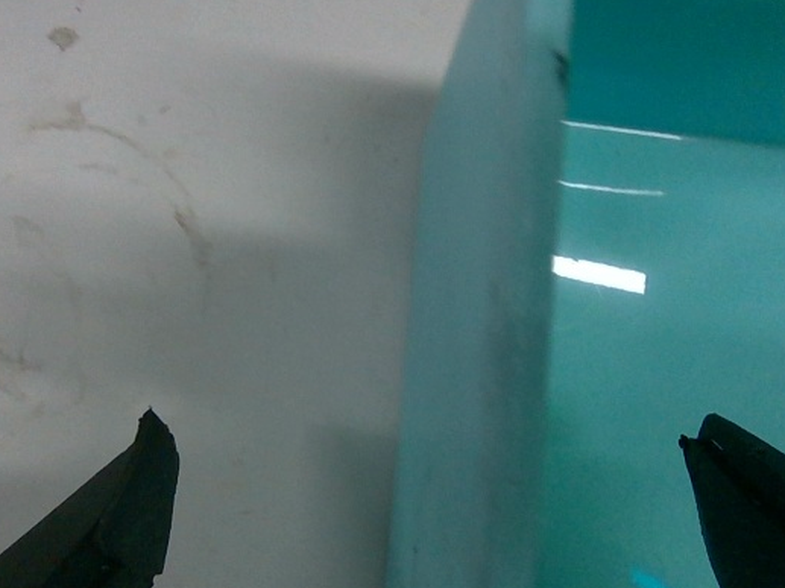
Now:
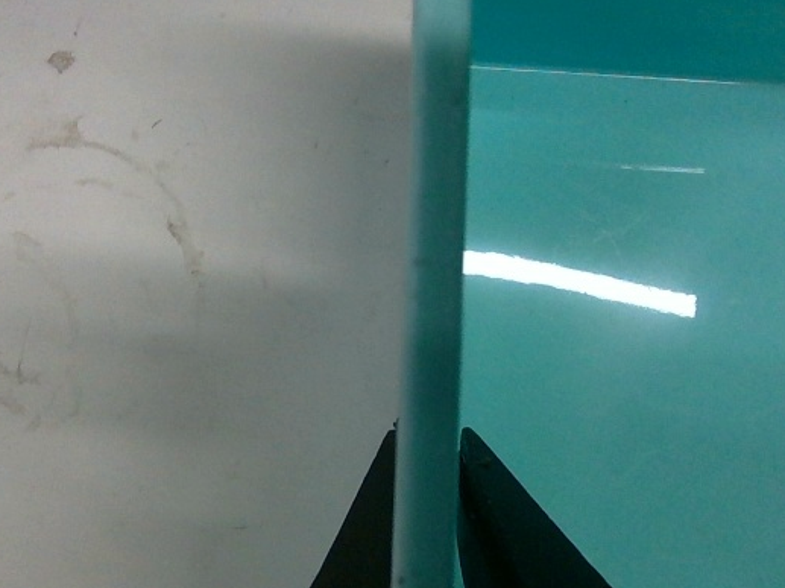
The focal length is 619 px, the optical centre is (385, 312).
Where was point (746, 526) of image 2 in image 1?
hidden
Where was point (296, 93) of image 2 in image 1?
[308, 85]
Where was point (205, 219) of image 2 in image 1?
[213, 210]
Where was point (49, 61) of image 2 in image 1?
[50, 37]
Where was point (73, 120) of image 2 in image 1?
[76, 102]
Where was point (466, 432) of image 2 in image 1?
on the gripper
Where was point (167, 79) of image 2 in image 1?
[176, 64]
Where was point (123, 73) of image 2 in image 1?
[129, 55]
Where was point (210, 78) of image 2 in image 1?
[220, 65]
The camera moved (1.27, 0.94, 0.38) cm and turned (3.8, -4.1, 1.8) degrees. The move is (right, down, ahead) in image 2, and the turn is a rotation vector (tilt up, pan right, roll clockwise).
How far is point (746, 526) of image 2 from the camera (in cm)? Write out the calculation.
Match in image 1: hidden, so can't triangulate
Depth by eye ~ 14.4 cm
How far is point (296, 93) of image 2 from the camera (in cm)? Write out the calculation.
Match in image 1: (308, 85)
Lens distortion: small
With the camera's turn undone = (308, 85) rotated by (-3.8, 4.1, -1.8) degrees = (348, 134)
Disparity in x = 348 - 296 = 52 px
Pixels from centre = 348 - 385 = -37 px
Depth = (focal length * move right - pixels from centre * move ahead) / disparity = (619 * 1.27 - (-37) * 0.38) / 52 = (786.13 - (-14.06)) / 52 = 800.19 / 52 = 15.4 cm
